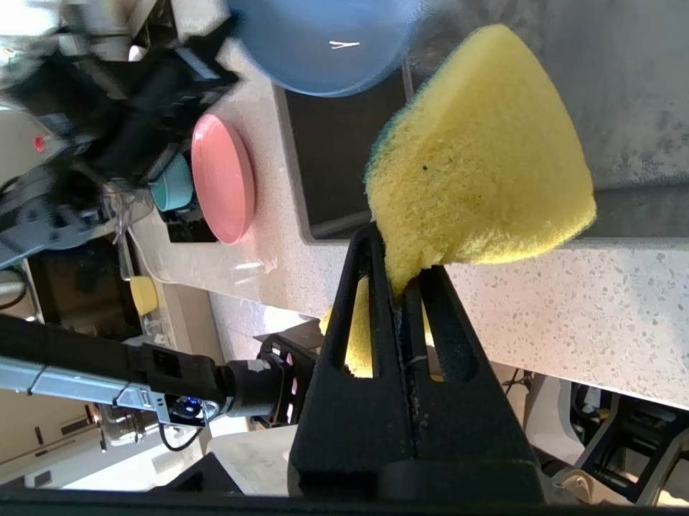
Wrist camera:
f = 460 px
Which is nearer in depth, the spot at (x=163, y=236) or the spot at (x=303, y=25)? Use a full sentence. Depth-wise, of the spot at (x=163, y=236) and the spot at (x=303, y=25), the nearer is the spot at (x=303, y=25).
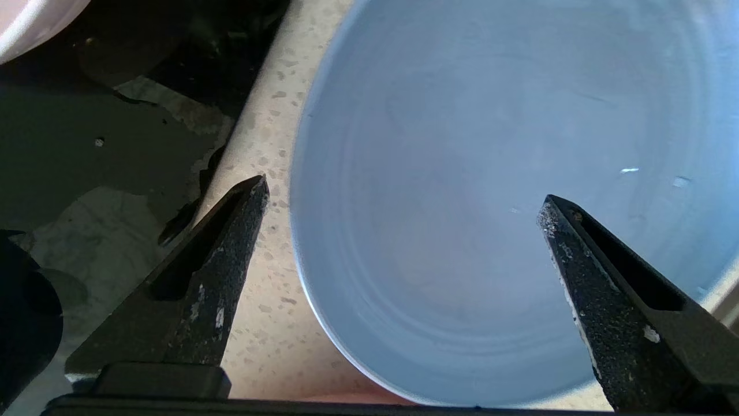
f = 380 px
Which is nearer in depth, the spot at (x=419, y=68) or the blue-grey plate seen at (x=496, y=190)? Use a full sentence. Depth-wise, of the spot at (x=419, y=68) and the blue-grey plate seen at (x=496, y=190), the nearer is the spot at (x=419, y=68).
